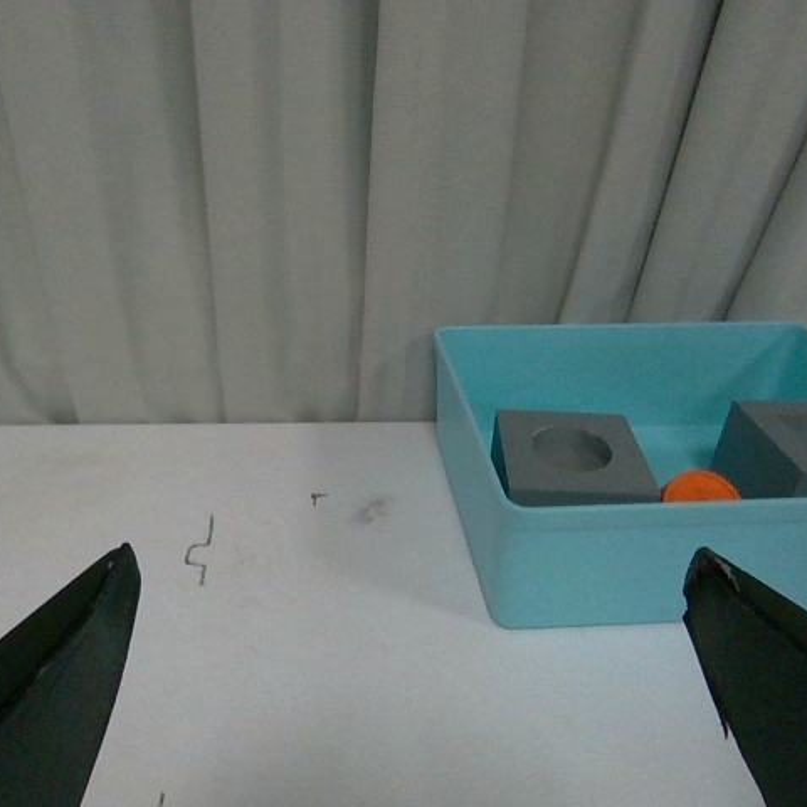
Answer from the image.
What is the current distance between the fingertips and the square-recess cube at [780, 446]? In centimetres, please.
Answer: That's about 43.9 centimetres.
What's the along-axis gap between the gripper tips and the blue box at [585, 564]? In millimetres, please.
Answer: 207 millimetres forward.
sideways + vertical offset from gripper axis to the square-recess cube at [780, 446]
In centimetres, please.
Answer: Move the gripper 28.3 centimetres right and 16.8 centimetres down.
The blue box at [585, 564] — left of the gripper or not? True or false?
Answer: false
